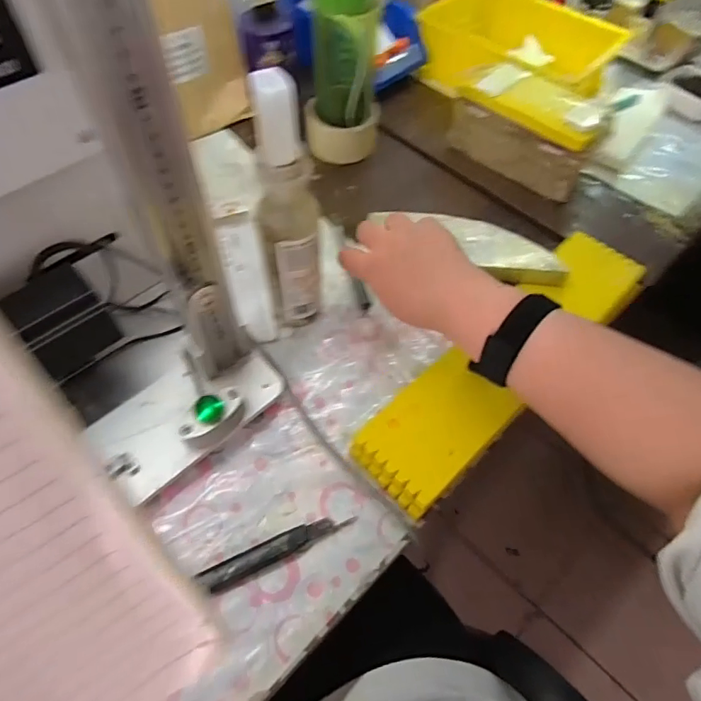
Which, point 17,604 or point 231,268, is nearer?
point 17,604

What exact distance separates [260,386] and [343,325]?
112 mm

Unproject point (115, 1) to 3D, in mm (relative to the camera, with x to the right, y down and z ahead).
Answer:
(-94, -141, 199)

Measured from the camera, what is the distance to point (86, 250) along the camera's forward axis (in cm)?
40.8

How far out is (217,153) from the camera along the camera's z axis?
57.7cm

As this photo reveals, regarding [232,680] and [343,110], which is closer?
[232,680]

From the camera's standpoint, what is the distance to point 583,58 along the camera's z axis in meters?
0.703

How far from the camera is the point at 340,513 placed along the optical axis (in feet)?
1.330

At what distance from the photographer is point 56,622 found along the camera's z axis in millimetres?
150

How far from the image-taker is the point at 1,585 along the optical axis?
138 millimetres

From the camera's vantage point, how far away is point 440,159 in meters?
0.616

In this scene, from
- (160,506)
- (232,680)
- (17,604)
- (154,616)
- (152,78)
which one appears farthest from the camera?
(160,506)

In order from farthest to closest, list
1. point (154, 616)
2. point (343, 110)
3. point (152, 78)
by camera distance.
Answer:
1. point (343, 110)
2. point (152, 78)
3. point (154, 616)

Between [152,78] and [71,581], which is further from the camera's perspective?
[152,78]

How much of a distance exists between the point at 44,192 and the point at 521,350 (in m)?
0.343

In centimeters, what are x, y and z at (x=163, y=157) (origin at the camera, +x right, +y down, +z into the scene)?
(-9.8, -10.0, 25.8)

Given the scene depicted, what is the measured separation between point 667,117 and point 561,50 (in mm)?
176

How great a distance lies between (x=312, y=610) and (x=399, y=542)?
8.2cm

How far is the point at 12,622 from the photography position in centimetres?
14.3

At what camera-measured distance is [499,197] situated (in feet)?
1.933

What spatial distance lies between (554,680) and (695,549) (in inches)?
8.94

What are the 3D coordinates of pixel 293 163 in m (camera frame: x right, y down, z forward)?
(-0.040, -0.132, 0.349)

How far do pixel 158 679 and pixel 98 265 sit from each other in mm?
340
